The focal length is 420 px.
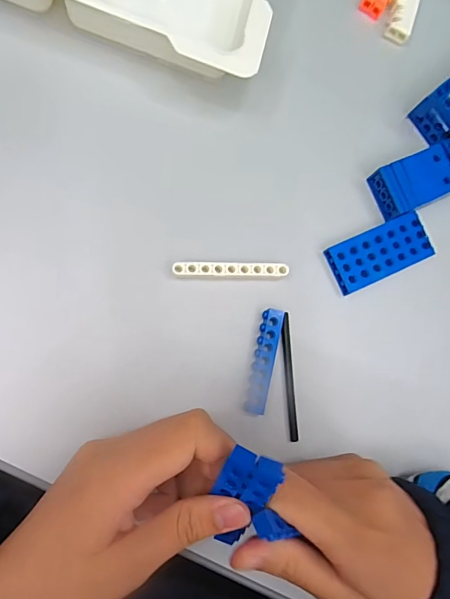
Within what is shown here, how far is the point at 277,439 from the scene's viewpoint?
0.813 feet

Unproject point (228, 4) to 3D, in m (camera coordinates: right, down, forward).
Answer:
(-0.001, -0.186, 0.302)

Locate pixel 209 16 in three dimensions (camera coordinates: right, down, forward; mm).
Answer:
(-12, -177, 297)

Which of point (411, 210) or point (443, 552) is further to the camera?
point (411, 210)

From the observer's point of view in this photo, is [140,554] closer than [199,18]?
Yes

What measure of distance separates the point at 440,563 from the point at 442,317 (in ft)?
0.525

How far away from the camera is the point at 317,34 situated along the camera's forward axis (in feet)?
1.049

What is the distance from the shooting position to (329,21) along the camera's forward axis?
323 mm

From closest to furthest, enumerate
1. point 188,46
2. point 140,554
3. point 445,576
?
point 140,554, point 445,576, point 188,46

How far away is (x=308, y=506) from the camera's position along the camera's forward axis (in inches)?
6.65

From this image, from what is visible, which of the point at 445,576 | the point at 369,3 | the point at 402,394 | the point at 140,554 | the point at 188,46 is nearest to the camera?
the point at 140,554

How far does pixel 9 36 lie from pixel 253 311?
225 millimetres

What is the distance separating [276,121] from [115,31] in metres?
0.111

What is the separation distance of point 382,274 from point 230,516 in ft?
0.607

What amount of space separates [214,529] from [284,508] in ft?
0.101

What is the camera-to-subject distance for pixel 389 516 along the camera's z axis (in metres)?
0.172

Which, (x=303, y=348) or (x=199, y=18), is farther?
(x=199, y=18)

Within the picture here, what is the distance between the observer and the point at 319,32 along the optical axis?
320mm

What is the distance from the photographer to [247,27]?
268 millimetres

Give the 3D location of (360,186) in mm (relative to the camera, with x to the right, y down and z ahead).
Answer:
(88, -71, 302)

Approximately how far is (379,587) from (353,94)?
301mm

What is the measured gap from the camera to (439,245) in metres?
0.307

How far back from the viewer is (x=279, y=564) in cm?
16.6
